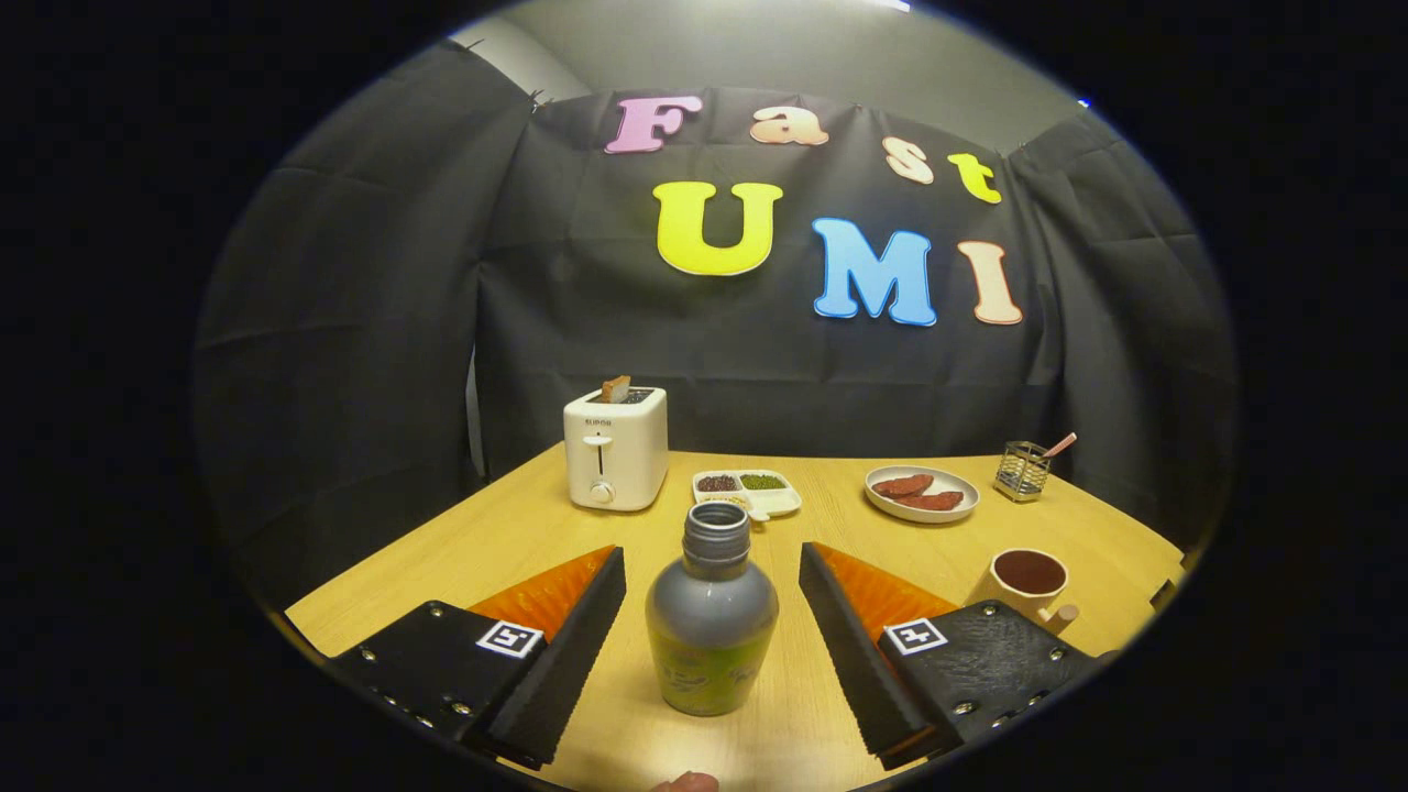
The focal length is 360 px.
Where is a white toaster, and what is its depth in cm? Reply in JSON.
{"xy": [613, 432], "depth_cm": 41.3}
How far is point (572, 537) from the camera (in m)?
0.370
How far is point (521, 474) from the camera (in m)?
0.534
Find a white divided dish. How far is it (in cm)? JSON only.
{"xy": [765, 502], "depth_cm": 49.3}
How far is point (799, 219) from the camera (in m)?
0.748
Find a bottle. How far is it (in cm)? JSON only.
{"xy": [711, 601], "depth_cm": 11.9}
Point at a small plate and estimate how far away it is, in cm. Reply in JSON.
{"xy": [897, 471], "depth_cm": 56.2}
